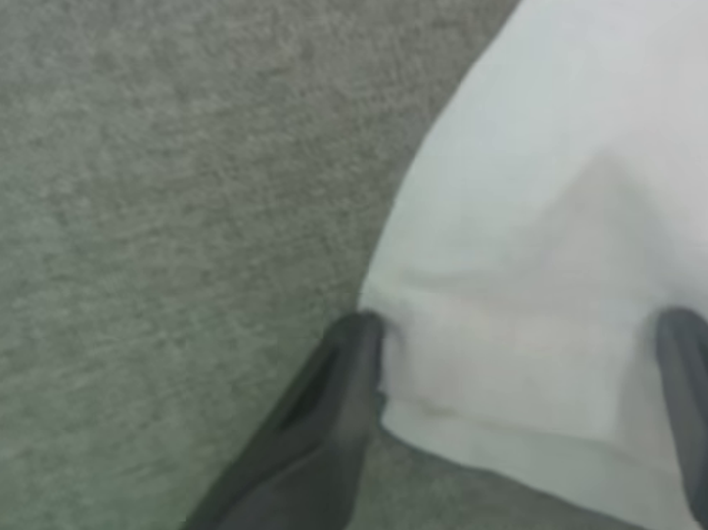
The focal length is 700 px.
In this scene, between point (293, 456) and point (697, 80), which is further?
point (697, 80)

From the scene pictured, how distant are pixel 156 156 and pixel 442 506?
0.201ft

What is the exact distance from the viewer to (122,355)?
0.335 ft

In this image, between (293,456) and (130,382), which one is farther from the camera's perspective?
(130,382)

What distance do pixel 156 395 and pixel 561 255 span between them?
5.8 centimetres

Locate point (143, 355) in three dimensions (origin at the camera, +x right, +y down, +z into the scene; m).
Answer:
(-0.027, 0.012, 0.102)

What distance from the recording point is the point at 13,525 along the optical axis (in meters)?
0.10

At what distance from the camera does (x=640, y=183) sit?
3.89 inches

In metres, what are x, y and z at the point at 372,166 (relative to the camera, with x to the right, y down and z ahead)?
(0.003, -0.014, 0.101)

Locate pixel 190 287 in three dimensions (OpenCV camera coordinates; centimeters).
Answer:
(-2.1, 0.3, 10.2)

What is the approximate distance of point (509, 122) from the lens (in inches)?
3.88

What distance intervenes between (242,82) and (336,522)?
0.06 meters

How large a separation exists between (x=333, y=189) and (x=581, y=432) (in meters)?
0.05

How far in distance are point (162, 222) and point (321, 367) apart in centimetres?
3.0

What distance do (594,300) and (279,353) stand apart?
4.5 centimetres

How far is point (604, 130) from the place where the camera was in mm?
99

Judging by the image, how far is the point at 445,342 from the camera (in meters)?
0.10

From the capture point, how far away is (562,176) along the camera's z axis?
0.10m

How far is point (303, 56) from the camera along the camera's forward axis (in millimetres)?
102

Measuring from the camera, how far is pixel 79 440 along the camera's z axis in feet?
0.34

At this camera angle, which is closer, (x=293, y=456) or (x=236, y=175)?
(x=293, y=456)
